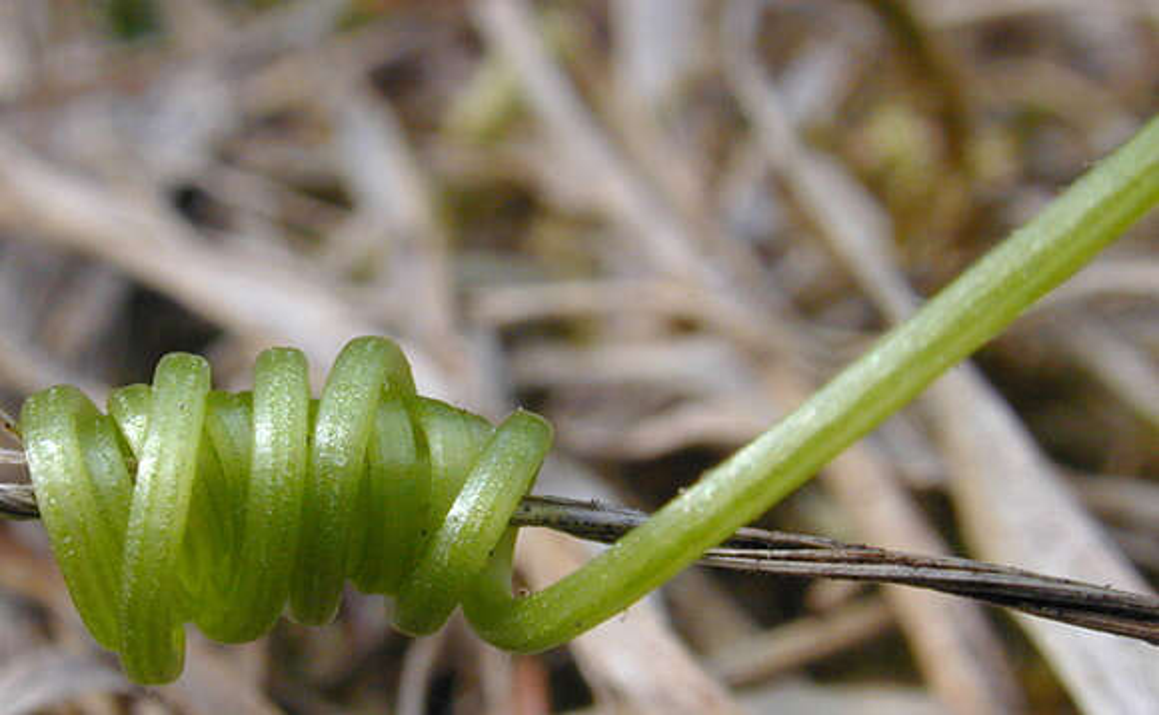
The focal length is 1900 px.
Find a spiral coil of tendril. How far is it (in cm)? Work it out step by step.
Location: (272, 502)
Endpoints: (40, 510), (532, 482)
Apparent span = √((532 - 40)² + (510 - 482)²) = 493 px
True span ≈ 1.2 cm
Depth = focal length × true span / apparent span = 1900 × 1.2 / 493 = 4.6 cm
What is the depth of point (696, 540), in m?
0.05
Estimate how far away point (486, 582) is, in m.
0.05
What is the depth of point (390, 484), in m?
0.05
